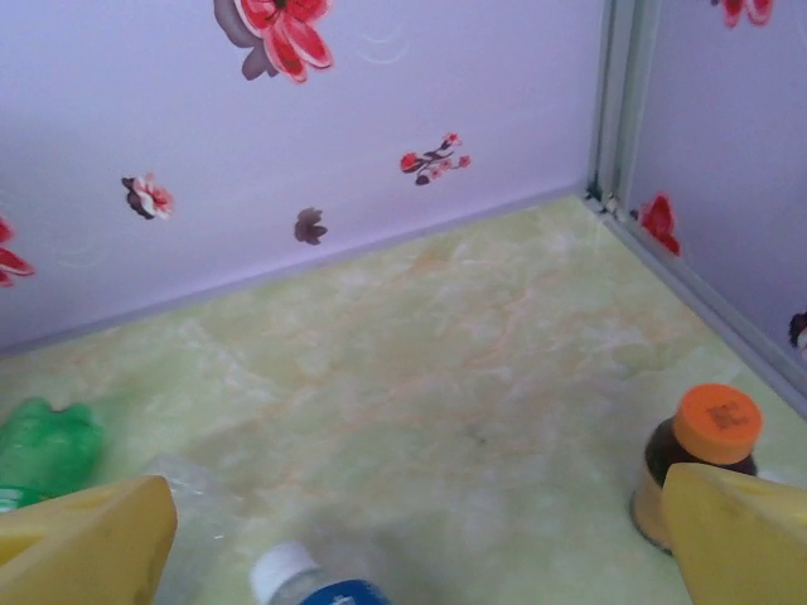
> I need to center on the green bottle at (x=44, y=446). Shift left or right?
Left.
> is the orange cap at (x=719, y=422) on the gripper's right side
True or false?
True.
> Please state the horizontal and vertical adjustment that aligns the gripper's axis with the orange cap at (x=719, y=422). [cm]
12.1 cm to the right, 5.0 cm down.
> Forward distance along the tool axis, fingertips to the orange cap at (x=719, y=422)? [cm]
8.4 cm.
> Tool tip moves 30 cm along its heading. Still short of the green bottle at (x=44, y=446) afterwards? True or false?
False.
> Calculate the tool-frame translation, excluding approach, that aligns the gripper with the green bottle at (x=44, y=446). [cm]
23.1 cm to the left, 13.9 cm down.
